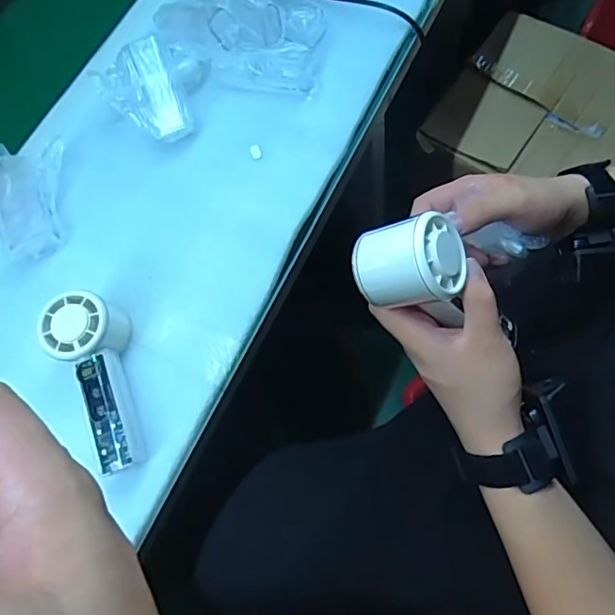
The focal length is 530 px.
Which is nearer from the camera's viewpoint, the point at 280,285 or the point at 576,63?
the point at 280,285

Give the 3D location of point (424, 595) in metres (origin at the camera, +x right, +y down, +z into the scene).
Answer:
(0.136, 0.326, 0.643)

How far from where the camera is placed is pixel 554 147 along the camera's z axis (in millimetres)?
920

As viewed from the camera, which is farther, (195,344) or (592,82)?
(592,82)

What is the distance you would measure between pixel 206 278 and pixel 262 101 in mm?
199

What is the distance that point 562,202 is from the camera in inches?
15.38

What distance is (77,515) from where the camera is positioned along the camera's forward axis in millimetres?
165

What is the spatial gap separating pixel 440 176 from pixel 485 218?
0.602 metres

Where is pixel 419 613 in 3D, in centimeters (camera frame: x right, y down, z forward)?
(12.9, 34.4, 64.2)

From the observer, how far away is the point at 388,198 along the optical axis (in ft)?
3.108

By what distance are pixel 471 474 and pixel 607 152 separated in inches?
31.30

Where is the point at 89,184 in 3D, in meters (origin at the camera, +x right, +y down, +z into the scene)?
(-0.221, -0.127, 0.539)

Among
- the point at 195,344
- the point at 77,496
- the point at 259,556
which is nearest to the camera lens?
the point at 77,496

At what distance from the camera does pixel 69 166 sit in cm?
53.4

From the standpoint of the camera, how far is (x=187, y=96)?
1.837 ft

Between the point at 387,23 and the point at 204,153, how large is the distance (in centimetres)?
25.3

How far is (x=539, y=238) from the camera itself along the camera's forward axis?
1.352 feet

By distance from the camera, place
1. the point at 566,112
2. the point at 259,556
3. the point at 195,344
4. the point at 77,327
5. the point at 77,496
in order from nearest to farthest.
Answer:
the point at 77,496 < the point at 77,327 < the point at 195,344 < the point at 259,556 < the point at 566,112

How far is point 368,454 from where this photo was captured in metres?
0.651

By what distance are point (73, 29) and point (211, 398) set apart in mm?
1021

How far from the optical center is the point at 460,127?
0.930m

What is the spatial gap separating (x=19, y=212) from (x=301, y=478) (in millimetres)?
418
